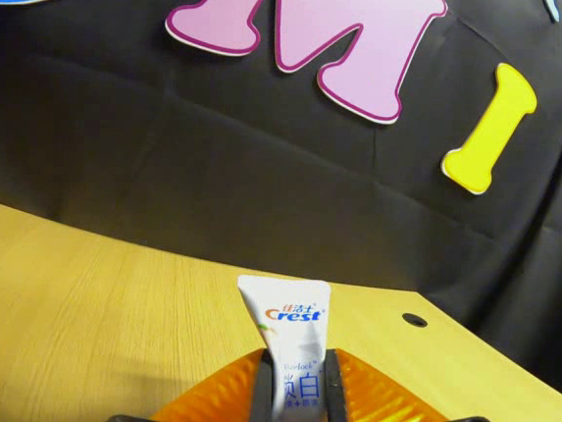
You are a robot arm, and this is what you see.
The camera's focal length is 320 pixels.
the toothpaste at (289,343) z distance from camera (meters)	0.123
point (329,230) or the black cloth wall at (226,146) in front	black cloth wall at (226,146)
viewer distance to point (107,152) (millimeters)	362
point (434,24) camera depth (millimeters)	369
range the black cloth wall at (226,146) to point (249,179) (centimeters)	6.2
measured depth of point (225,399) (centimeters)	9.0
